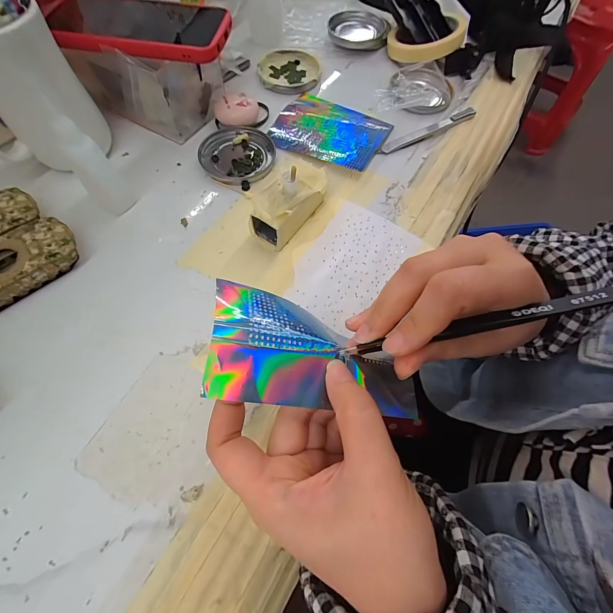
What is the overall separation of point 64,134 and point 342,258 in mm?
240

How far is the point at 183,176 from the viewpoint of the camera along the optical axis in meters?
0.316

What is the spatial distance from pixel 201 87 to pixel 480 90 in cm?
33.6

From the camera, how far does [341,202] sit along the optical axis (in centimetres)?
30.6

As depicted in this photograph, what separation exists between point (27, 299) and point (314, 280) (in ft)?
0.773

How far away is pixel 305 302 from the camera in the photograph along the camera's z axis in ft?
0.851

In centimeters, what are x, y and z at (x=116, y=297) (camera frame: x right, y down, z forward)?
(-15.8, -0.7, 25.3)

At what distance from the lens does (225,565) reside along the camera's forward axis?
178 millimetres

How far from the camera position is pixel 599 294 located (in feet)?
0.460

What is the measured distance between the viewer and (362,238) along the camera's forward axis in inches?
11.41

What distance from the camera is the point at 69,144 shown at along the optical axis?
23.9 centimetres

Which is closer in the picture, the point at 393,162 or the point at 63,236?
the point at 63,236

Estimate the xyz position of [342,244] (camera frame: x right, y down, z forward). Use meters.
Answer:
(0.033, -0.058, 0.285)

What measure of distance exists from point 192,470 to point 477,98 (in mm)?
491

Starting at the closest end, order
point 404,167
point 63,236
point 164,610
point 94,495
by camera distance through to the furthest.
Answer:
point 164,610 → point 94,495 → point 63,236 → point 404,167

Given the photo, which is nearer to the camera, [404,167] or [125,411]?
[125,411]

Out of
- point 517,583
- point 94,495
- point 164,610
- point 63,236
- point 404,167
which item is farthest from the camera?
point 404,167

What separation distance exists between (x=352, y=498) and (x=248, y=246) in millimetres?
219

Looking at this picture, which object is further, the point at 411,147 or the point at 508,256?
the point at 411,147

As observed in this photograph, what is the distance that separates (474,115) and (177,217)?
35.5 cm

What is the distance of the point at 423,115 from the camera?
0.367 meters

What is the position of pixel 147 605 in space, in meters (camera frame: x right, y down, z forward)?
(-0.090, 0.170, 0.173)

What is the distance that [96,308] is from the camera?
0.814ft
